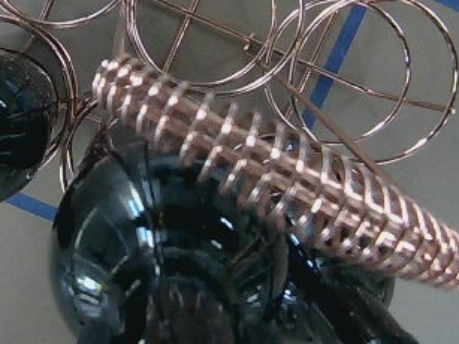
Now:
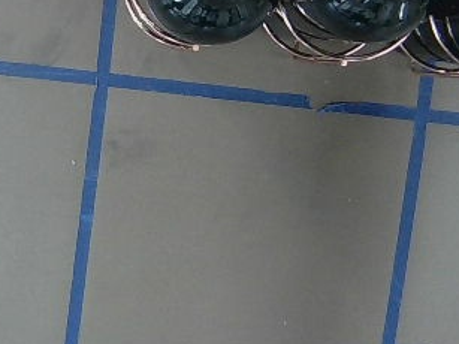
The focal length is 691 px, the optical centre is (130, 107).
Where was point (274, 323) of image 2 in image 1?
out of view
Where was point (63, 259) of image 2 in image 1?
out of view
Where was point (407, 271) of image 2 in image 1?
out of view
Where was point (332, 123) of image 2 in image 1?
hidden
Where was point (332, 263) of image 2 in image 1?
out of view
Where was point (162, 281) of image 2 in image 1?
out of view
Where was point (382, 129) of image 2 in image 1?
hidden
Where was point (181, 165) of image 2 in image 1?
out of view
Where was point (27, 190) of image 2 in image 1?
out of view
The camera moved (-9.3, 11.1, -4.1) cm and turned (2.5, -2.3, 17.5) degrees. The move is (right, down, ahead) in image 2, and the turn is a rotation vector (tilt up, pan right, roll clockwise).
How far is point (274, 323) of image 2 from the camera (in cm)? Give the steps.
In image 1: out of view, so can't triangulate
Depth by eye ≈ 52.0 cm
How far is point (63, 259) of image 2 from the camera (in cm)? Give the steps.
In image 1: out of view, so can't triangulate
Depth by eye ≈ 51.5 cm
